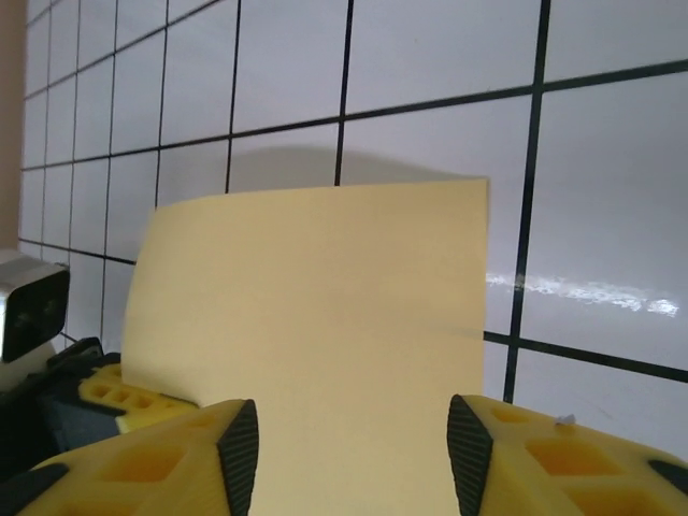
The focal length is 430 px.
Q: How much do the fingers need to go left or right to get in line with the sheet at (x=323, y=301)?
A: Left: 1.4 cm
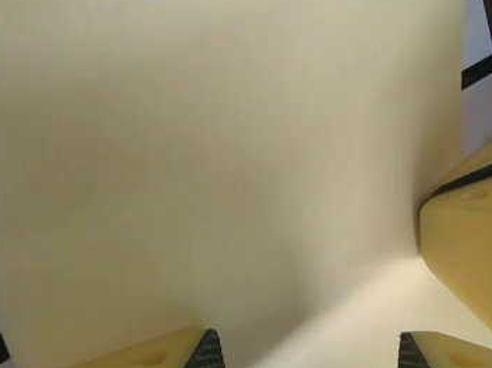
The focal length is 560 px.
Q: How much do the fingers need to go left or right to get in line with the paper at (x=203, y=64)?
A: Left: 1.6 cm
